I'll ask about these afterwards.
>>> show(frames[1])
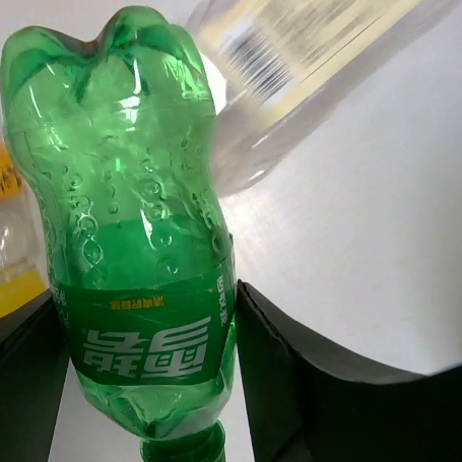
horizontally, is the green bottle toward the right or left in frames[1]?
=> left
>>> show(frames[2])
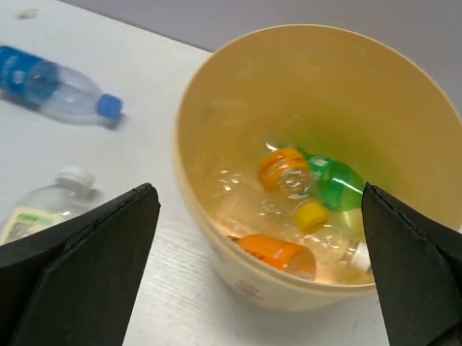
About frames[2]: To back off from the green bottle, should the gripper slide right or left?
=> left
